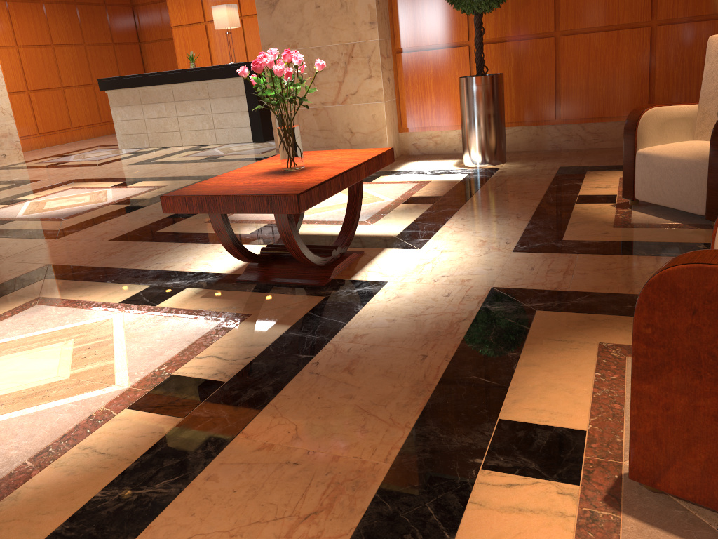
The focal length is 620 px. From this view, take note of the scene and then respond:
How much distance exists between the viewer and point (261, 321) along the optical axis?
2687 millimetres

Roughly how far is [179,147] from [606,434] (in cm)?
887

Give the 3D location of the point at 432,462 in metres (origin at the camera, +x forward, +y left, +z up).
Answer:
(1.65, -0.20, -0.58)

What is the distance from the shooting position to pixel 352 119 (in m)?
6.39

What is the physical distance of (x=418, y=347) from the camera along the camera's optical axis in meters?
2.30

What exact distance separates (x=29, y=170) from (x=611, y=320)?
857 centimetres

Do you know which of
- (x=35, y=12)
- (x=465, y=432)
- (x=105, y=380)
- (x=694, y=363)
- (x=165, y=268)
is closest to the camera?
(x=694, y=363)

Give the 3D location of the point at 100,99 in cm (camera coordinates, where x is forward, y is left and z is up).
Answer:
(1315, 547, 307)

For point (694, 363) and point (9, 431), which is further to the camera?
point (9, 431)

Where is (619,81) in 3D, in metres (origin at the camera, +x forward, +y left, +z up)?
(5.61, -2.35, 1.47)

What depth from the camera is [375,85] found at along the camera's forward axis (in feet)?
20.3

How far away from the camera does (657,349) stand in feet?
4.32

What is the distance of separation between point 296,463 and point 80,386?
3.38 ft

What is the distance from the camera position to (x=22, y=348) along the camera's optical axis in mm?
2673

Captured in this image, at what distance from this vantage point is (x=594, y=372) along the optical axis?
2.01 metres

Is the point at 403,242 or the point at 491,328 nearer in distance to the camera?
the point at 491,328

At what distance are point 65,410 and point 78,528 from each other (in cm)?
66

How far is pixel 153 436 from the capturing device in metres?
1.91

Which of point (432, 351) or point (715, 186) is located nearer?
point (432, 351)

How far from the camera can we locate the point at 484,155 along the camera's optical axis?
18.2 ft

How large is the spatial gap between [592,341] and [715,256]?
1033 millimetres

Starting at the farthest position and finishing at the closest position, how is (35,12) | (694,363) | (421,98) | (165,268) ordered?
1. (35,12)
2. (421,98)
3. (165,268)
4. (694,363)

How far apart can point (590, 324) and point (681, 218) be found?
1.56m
